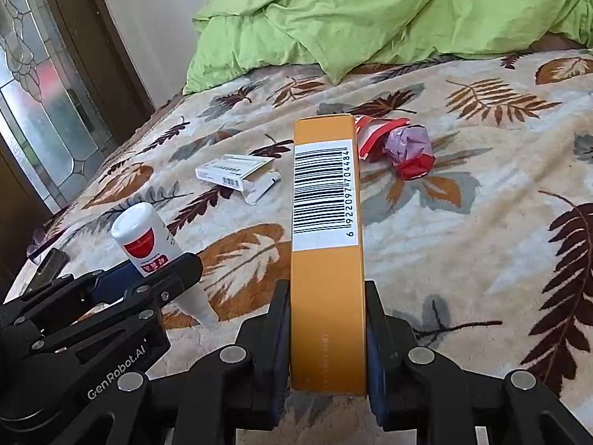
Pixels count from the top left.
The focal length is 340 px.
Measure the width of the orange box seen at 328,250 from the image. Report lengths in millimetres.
Roughly 23 millimetres.
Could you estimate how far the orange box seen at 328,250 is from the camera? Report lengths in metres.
Roughly 0.109 metres.
